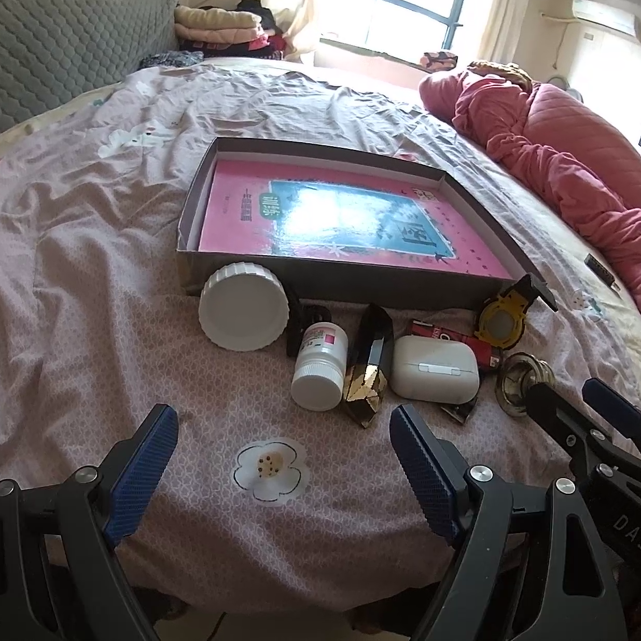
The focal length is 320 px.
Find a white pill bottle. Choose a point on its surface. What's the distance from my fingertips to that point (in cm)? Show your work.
Where the fingertips would meet: pixel (285, 405), depth ≈ 13.1 cm
White pill bottle: pixel (322, 356), depth ≈ 15.8 cm
Forward = object depth - fingertip depth = 15.8 - 13.1 = 2.7 cm
Right of the fingertips ≈ 1.8 cm
Down from the fingertips ≈ -1.8 cm
Straight-line distance = sqrt(forward^2 + right^2 + down^2) = sqrt(2.7^2 + 1.8^2 + (-1.8)^2) = 3.7 cm
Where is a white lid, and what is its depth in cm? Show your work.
Location: (244, 307)
Edges: (200, 303), (288, 310)
Apparent size = sqrt((288 - 200)^2 + (310 - 303)^2) = 88 px
Physical size ≈ 4.8 cm
Distance from the camera = focal length * physical size / apparent size = 320 * 4.8 / 88 = 17.5 cm
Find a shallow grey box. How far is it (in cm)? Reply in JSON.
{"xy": [313, 279], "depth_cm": 19.0}
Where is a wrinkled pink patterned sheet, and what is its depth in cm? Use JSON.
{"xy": [39, 323], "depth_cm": 16.0}
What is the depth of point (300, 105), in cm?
54.9
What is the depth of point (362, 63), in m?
2.060
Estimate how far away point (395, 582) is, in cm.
10.8
